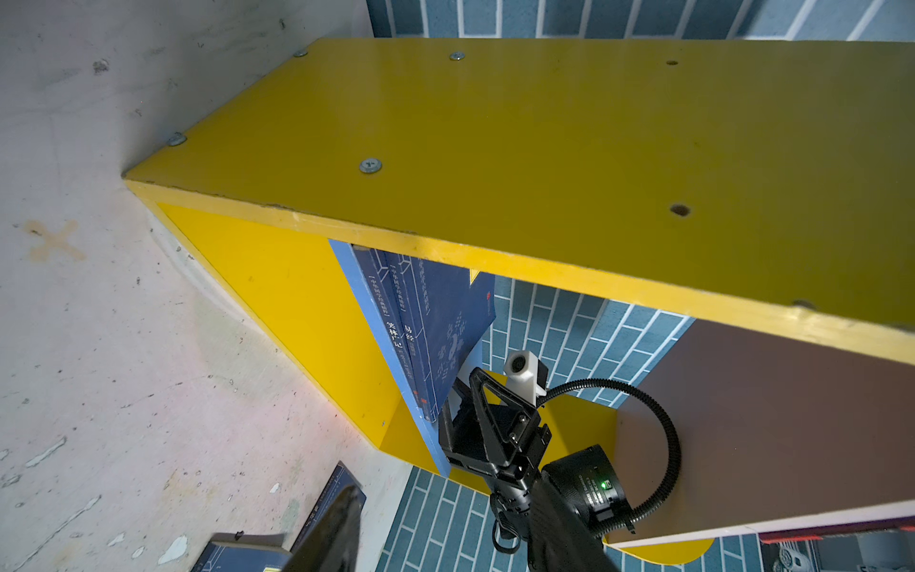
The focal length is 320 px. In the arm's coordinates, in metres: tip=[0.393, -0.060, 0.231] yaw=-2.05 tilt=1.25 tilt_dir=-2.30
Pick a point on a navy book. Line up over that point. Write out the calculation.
Navy book: pixel (373, 260)
Where the gripper would land: (7, 323)
Error right in the image ≈ 0.072 m
Error up in the image ≈ 0.018 m
Image right, in the arm's axes = (cos(yaw), sin(yaw)) = (cos(-2.05), sin(-2.05)) = (-0.461, -0.887)
Image up, in the arm's axes = (-sin(yaw), cos(yaw)) = (0.887, -0.461)
Move = error right × image right + error up × image up = 0.072 × (-0.461, -0.887) + 0.018 × (0.887, -0.461) = (-0.017, -0.072) m
New position = tip + move = (0.393, -0.060) + (-0.017, -0.072) = (0.376, -0.132) m
Length of the move = √((-0.017)² + (-0.072)²) = 0.074 m
Lined up before the move (within 0.02 m)? 0.074 ≥ 0.02, so no
